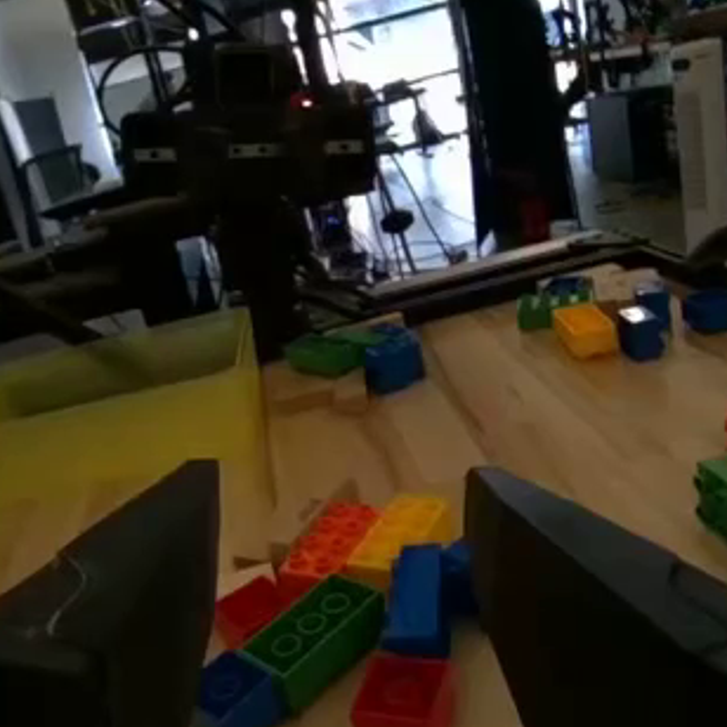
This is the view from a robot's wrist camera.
> Is the green brick at pixel [315, 640] narrow enough for fingers limited to a 2 centimetres opening?
no
> With respect to the image's vertical axis, is the green brick at pixel [315, 640] displaced down or up from the yellow block at pixel [416, 518]?
down
